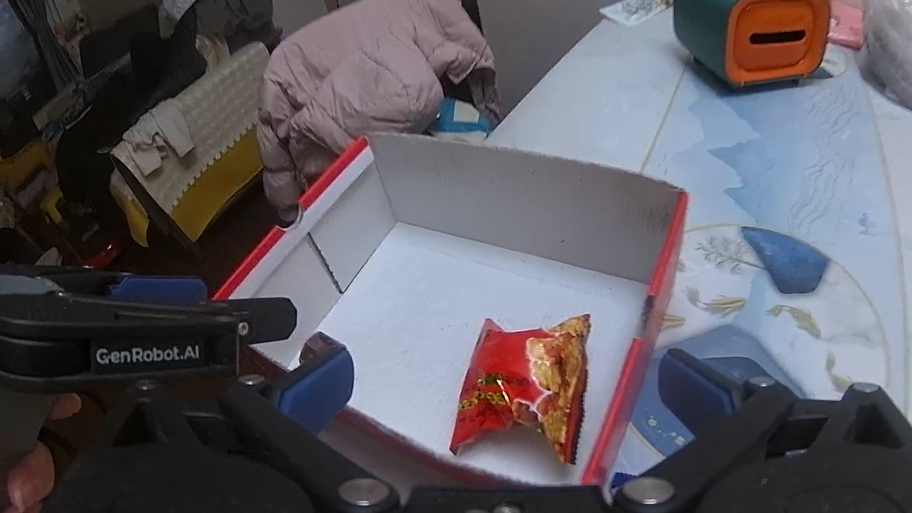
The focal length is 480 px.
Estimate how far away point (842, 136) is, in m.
0.480
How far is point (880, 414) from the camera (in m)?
0.067
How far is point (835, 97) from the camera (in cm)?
54.0
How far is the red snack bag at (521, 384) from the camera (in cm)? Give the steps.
Real size: about 7.5 cm
Opposite edges: (465, 379), (584, 390)
Apparent size = sqrt((584 - 465)^2 + (390 - 379)^2) = 120 px
Depth = focal length * real size / apparent size = 480 * 7.5 / 120 = 30.0 cm
